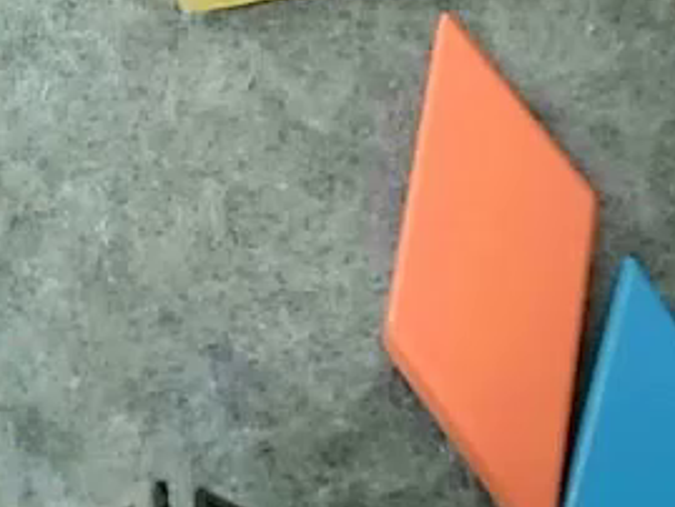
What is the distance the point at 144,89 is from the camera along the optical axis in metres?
0.177

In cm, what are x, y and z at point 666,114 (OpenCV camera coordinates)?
(4.7, -2.0, 17.0)

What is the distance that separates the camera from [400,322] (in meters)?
0.151

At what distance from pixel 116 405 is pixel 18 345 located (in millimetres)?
18

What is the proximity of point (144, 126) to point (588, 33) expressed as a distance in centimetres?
6.8

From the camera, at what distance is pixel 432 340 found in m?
0.150

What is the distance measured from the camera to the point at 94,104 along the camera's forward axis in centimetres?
17.6

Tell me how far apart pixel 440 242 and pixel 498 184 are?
0.037 ft

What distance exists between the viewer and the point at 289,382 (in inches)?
6.28

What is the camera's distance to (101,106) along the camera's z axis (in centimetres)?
17.6

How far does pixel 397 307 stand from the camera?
0.152 meters

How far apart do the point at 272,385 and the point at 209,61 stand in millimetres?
52

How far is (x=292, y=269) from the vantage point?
0.165 m

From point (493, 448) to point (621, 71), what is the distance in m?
0.062

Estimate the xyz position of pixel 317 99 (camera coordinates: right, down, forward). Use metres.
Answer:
(-0.003, -0.023, 0.175)

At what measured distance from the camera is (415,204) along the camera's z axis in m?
0.156

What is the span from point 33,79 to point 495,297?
0.080 m

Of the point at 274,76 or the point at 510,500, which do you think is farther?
the point at 274,76

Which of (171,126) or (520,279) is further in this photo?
(171,126)

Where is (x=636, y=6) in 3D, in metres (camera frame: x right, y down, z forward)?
(0.044, -0.036, 0.176)

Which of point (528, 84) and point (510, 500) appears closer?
point (510, 500)
